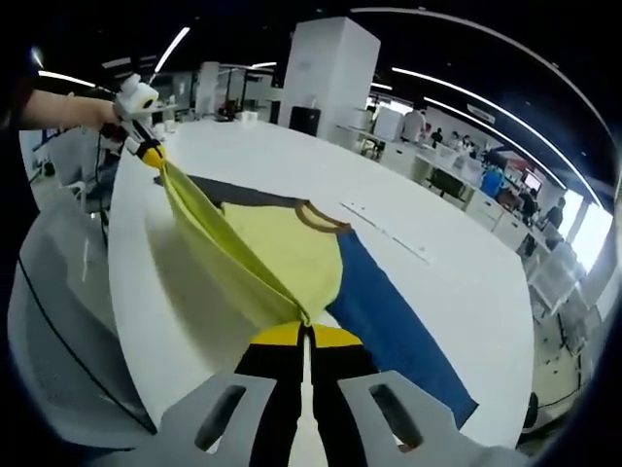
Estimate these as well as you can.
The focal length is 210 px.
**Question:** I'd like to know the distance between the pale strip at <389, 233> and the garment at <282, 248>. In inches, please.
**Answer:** 10.7 inches

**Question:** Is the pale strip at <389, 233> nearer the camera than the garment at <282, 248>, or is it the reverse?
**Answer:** the garment

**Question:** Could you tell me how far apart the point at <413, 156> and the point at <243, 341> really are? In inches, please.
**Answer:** 94.5 inches

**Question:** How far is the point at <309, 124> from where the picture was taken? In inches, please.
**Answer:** 102.1 inches

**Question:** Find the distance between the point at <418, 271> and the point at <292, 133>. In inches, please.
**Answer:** 47.3 inches

